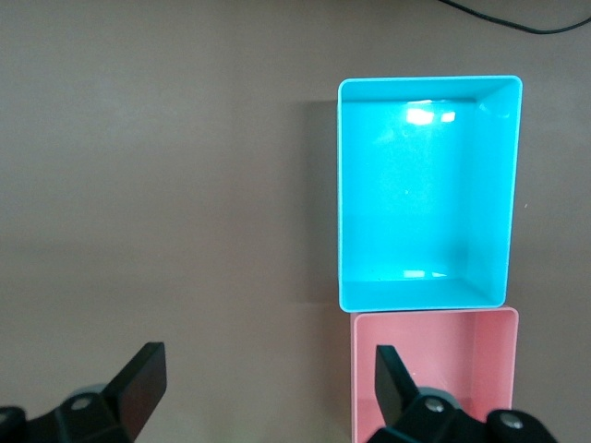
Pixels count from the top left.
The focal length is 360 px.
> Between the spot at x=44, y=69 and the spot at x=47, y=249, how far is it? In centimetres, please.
28.6 centimetres
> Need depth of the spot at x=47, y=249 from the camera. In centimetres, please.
About 59.1 centimetres.
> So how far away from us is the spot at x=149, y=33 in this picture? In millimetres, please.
536 millimetres or so.
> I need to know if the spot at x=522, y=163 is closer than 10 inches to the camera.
no
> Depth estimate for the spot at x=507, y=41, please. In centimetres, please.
Depth: 54.3 centimetres.
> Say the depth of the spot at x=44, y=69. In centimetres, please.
It's 54.4 centimetres away.
